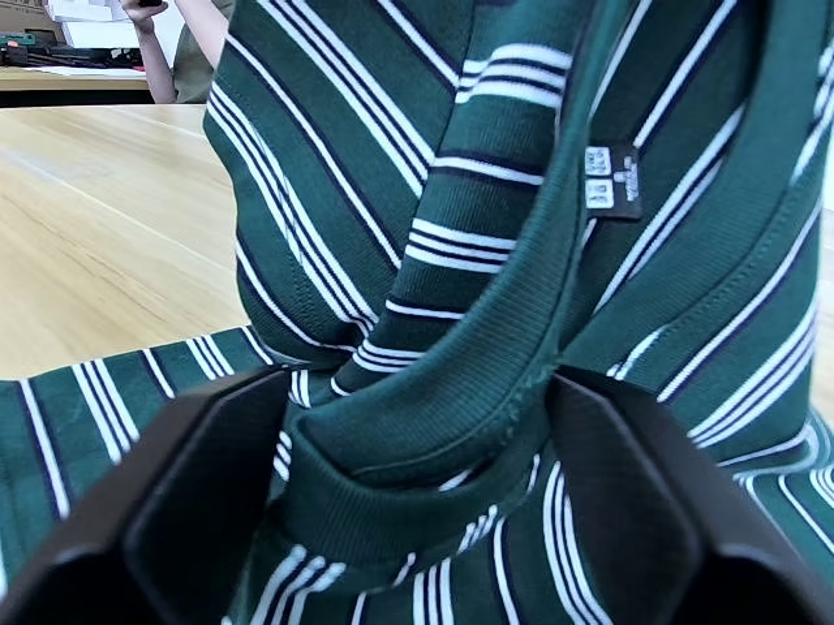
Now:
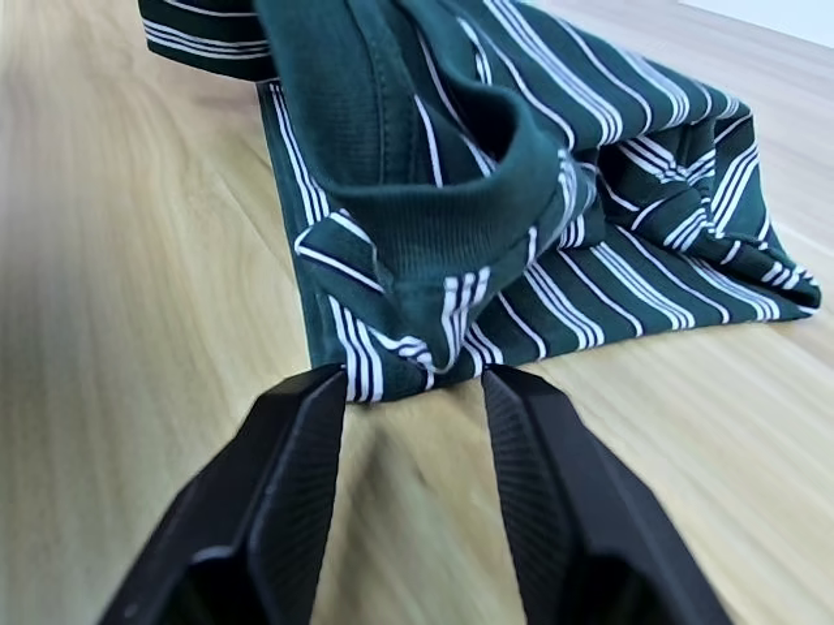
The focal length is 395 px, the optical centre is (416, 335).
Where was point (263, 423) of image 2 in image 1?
on the gripper
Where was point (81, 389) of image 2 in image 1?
out of view
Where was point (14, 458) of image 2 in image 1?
out of view
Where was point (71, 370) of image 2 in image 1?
out of view
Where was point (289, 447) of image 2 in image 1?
on the gripper
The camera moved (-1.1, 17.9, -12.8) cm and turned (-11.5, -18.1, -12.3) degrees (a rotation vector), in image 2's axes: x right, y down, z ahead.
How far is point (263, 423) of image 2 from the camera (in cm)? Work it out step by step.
Match in image 1: it moves with the camera, so can't triangulate
Depth ~ 6.8 cm
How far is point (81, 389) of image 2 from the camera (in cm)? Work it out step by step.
Match in image 1: out of view, so can't triangulate
Depth ~ 10.7 cm
